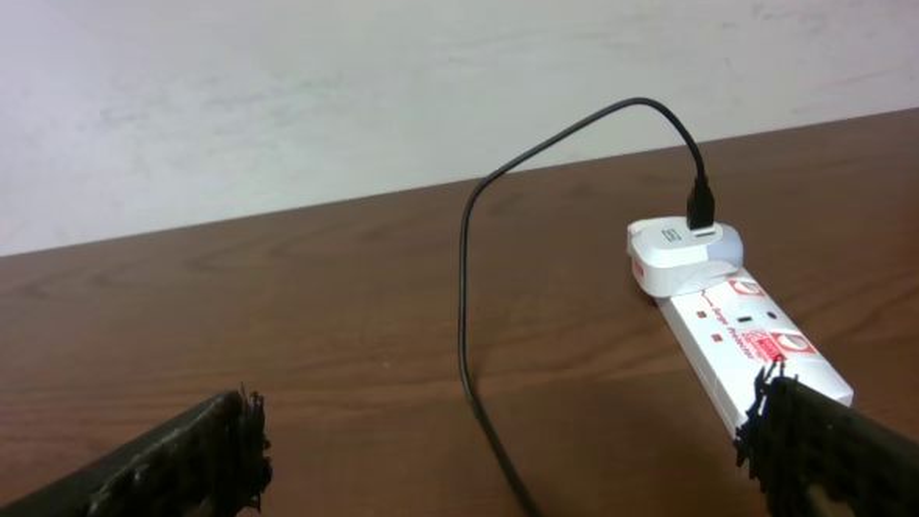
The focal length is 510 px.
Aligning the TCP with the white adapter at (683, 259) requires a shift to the right.
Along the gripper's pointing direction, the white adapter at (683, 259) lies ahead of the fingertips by 236 mm.
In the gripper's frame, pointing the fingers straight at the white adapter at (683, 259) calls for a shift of 126 mm right and 77 mm down.
